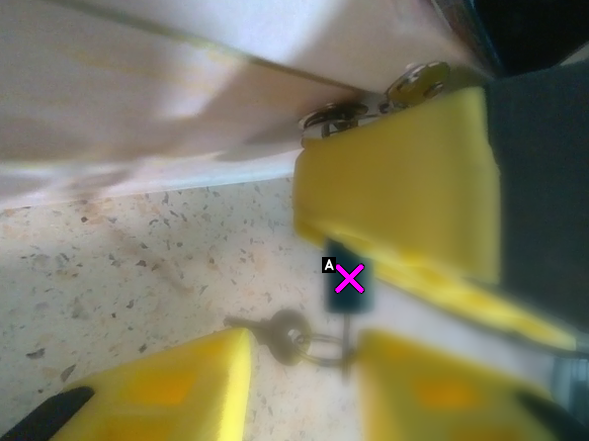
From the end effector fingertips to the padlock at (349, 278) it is 2.3 cm.
